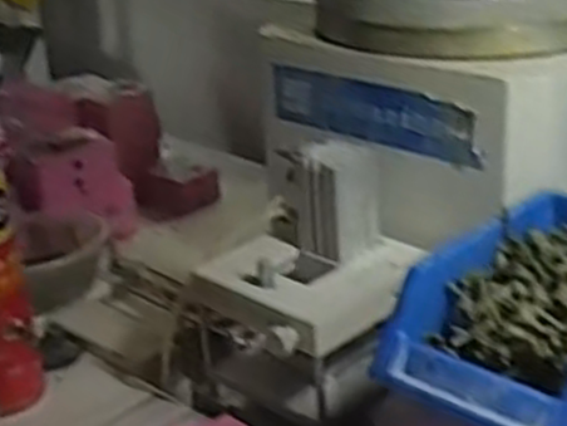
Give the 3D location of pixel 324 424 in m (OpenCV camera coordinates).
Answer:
(0.029, 0.147, 0.677)

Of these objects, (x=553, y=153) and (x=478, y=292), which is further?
(x=553, y=153)

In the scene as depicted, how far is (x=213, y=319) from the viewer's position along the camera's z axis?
0.771m

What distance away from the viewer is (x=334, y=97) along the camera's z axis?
2.394 feet

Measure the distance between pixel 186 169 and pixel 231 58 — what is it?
1.093 feet

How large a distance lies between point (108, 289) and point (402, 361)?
1.552ft

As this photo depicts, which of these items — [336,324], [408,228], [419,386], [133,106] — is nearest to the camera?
[419,386]

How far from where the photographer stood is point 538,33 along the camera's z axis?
667mm

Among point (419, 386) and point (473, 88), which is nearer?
point (419, 386)

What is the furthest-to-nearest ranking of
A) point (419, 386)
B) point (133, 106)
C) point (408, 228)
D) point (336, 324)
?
point (133, 106) > point (408, 228) > point (336, 324) > point (419, 386)

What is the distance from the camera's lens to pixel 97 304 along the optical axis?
92.3 centimetres

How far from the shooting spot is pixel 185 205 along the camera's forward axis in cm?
108.2

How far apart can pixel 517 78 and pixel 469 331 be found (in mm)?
189

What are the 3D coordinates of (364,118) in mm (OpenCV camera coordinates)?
(59, -69, 712)

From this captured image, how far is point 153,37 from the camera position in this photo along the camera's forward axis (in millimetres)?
1430

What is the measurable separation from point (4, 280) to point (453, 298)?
1.179 feet

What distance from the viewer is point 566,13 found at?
66.6cm

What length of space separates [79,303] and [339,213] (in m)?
0.336

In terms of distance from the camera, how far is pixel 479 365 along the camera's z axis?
0.511m

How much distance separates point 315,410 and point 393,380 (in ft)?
0.544

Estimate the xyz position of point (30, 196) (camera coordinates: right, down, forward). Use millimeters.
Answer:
(-262, -17, 1010)

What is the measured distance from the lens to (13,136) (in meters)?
1.098

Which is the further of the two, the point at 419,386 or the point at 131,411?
the point at 131,411
